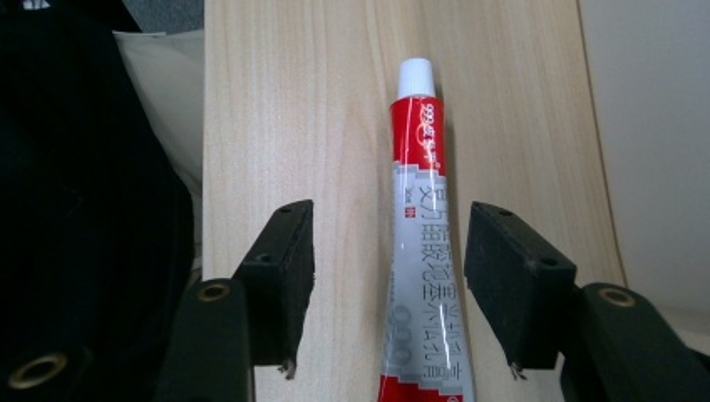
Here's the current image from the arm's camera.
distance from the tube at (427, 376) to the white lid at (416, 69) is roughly 11.3 centimeters
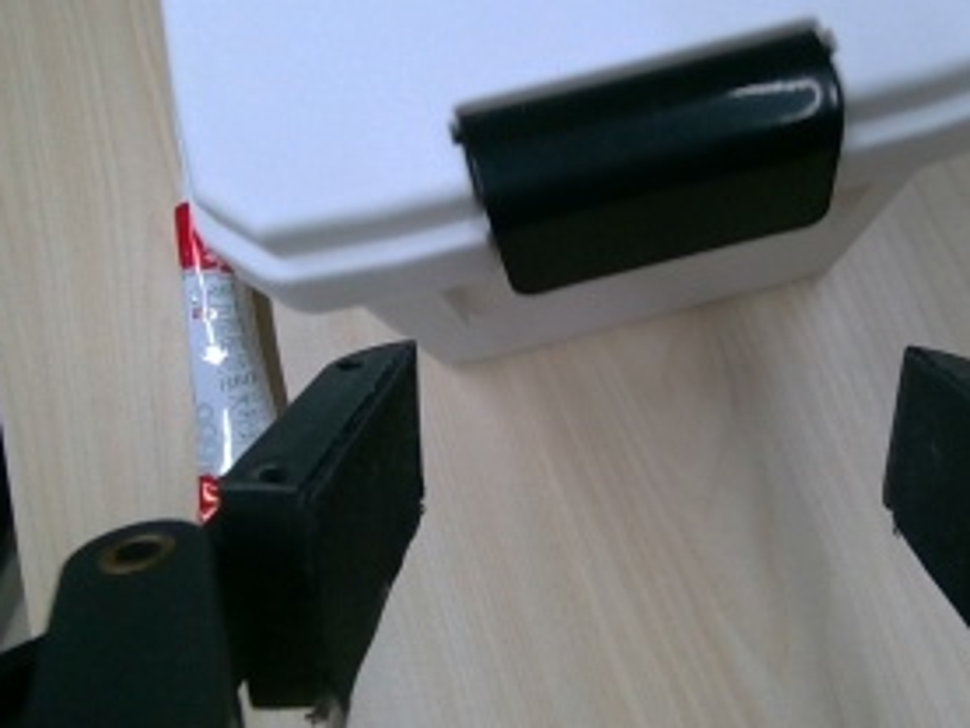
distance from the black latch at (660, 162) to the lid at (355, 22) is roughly 6.4 centimeters
